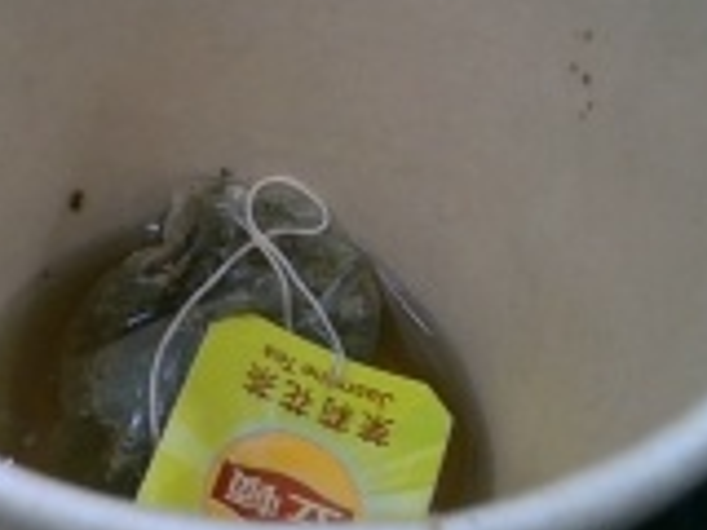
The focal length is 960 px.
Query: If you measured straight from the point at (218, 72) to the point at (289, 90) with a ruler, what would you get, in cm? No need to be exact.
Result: 1 centimeter.
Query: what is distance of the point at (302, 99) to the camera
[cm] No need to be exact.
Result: 12 centimeters.
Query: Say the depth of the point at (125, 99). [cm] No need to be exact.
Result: 11 centimeters.
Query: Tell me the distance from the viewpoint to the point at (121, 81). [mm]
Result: 111 millimeters.
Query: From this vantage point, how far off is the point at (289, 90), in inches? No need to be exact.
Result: 5 inches.
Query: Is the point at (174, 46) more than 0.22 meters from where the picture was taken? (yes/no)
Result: No.
